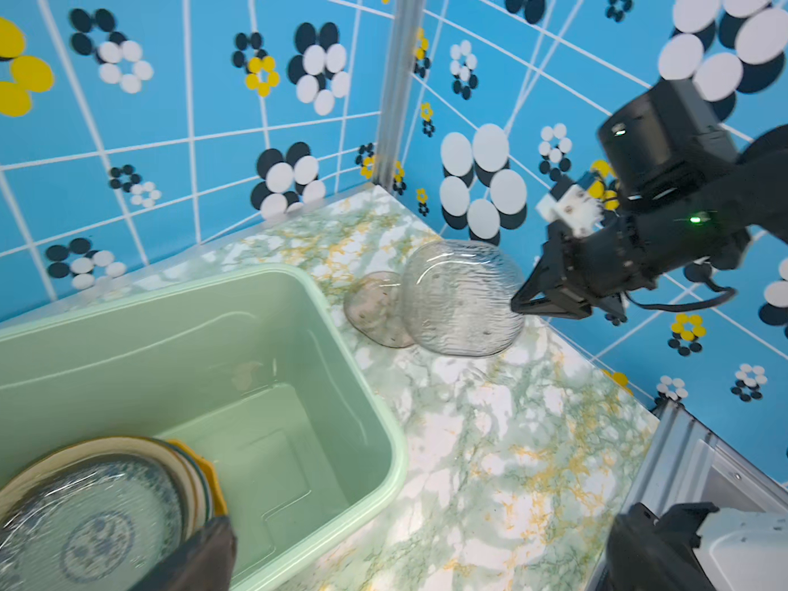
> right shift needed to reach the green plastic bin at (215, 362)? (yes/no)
No
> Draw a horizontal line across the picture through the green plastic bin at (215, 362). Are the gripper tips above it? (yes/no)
No
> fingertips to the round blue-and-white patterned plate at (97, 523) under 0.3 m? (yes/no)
No
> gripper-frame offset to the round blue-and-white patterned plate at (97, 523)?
0.299 m to the left, 0.235 m down and 0.178 m forward
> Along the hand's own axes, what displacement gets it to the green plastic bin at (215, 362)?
0.225 m to the left, 0.147 m down and 0.303 m forward
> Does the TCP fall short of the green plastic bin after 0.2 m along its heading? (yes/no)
Yes
